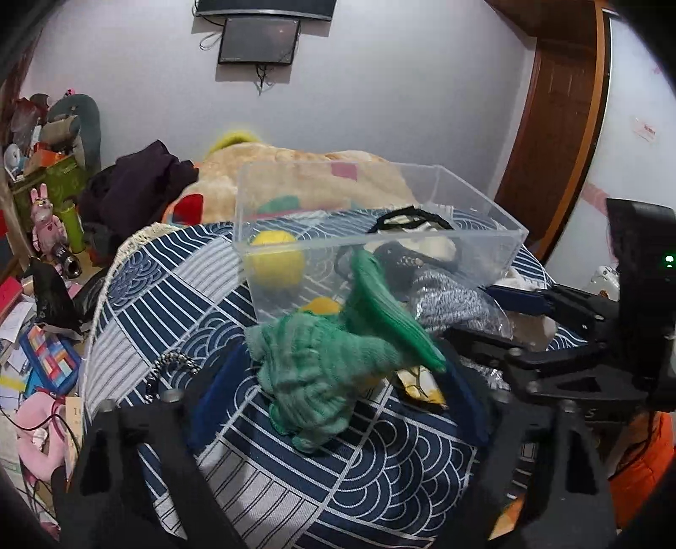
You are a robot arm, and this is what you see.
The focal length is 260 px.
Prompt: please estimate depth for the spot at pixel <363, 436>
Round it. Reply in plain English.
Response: Maybe 13 cm.

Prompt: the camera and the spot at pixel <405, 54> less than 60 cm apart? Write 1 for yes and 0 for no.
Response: 0

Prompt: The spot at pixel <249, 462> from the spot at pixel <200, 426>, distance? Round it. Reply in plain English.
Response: I get 8 cm.

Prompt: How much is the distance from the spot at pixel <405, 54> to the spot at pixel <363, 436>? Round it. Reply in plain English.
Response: Just about 182 cm.

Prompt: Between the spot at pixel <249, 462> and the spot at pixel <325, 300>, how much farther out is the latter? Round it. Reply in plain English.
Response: Estimated 7 cm.

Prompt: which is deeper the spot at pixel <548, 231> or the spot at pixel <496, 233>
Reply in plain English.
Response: The spot at pixel <548, 231>, by depth.

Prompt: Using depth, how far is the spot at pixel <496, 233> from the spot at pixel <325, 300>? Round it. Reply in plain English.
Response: Best guess: 15 cm.

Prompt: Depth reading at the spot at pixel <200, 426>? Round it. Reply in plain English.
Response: It's about 6 cm away.

